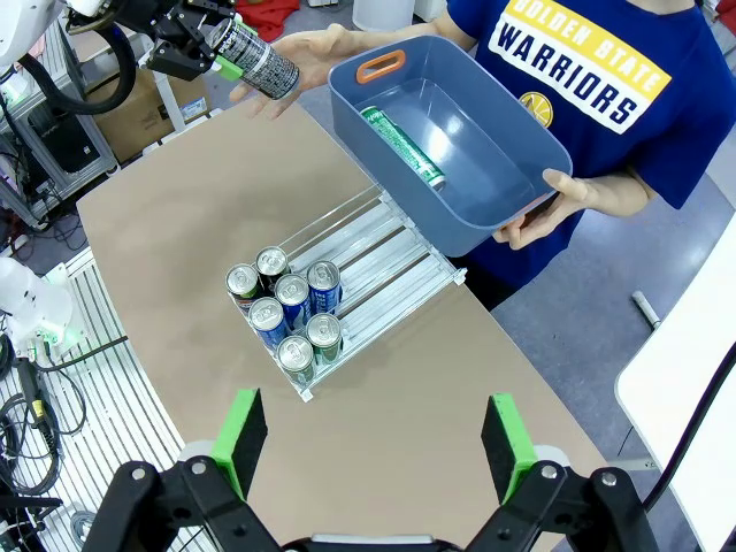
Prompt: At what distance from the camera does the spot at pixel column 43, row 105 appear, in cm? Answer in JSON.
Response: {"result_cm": 158}

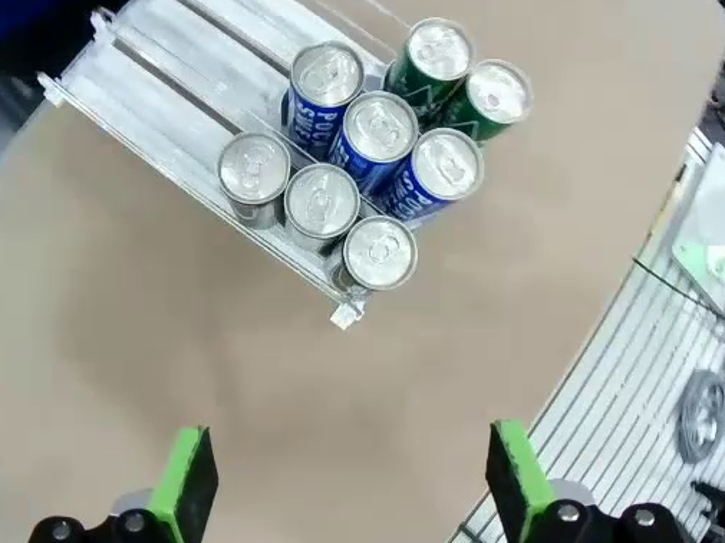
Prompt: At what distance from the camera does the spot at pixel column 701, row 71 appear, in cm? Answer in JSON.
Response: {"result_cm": 58}

